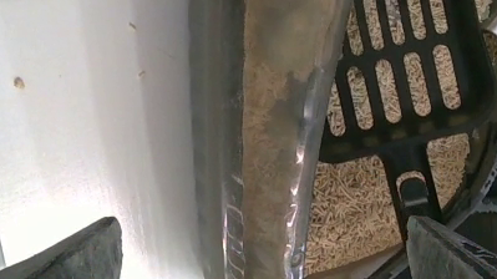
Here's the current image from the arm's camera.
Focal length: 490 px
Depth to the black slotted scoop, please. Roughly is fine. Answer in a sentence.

Its depth is about 24 centimetres.

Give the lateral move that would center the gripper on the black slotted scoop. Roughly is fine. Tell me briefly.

Around 8 centimetres to the right.

